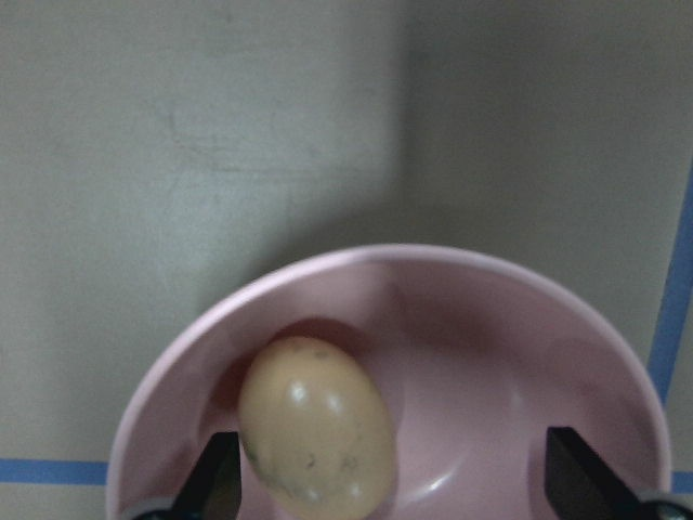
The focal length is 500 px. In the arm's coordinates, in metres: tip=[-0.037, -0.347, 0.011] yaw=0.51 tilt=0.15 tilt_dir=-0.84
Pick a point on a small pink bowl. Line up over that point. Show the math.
Small pink bowl: at (487, 358)
Going straight down, the gripper lands at: (388, 441)
Error right in the image ≈ 0.031 m
Error up in the image ≈ 0.027 m
Image right, in the arm's axes = (cos(yaw), sin(yaw)) = (cos(0.51), sin(0.51)) = (0.873, 0.488)
Image up, in the arm's axes = (-sin(yaw), cos(yaw)) = (-0.488, 0.873)
Move = error right × image right + error up × image up = 0.031 × (0.873, 0.488) + 0.027 × (-0.488, 0.873) = (0.014, 0.039) m
New position = tip + move = (-0.037, -0.347) + (0.014, 0.039) = (-0.023, -0.308) m
Length of the move = √(0.014² + 0.039²) = 0.041 m
Lined up to begin with (within 0.02 m)? 0.041 ≥ 0.02, so no
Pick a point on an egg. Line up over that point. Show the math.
Egg: at (313, 439)
Going straight down, the gripper lands at: (388, 441)
Error right in the image ≈ -0.022 m
Error up in the image ≈ 0.016 m
Image right, in the arm's axes = (cos(yaw), sin(yaw)) = (cos(0.51), sin(0.51)) = (0.873, 0.488)
Image up, in the arm's axes = (-sin(yaw), cos(yaw)) = (-0.488, 0.873)
Move = error right × image right + error up × image up = -0.022 × (0.873, 0.488) + 0.016 × (-0.488, 0.873) = (-0.027, 0.003) m
New position = tip + move = (-0.037, -0.347) + (-0.027, 0.003) = (-0.064, -0.344) m
Length of the move = √((-0.027)² + 0.003²) = 0.027 m
Lined up to begin with (within 0.02 m)? 0.027 ≥ 0.02, so no
